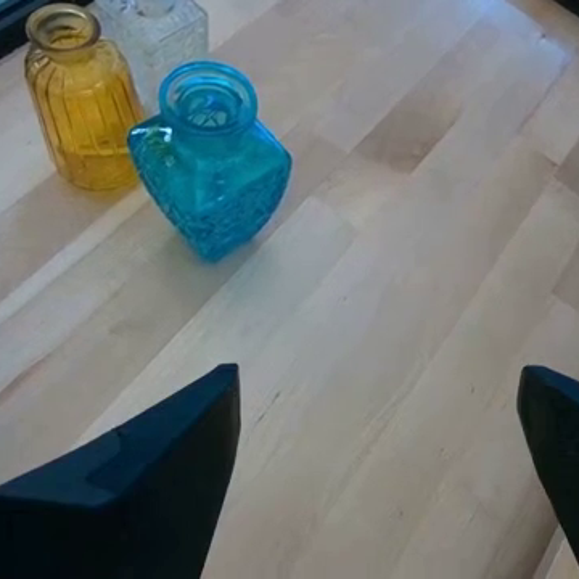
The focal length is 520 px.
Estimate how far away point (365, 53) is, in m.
0.456
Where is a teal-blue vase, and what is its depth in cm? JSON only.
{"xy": [209, 155], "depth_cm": 26.5}
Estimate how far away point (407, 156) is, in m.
0.421
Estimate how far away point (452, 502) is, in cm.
32.4
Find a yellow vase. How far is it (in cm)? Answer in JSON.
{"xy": [78, 71], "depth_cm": 28.1}
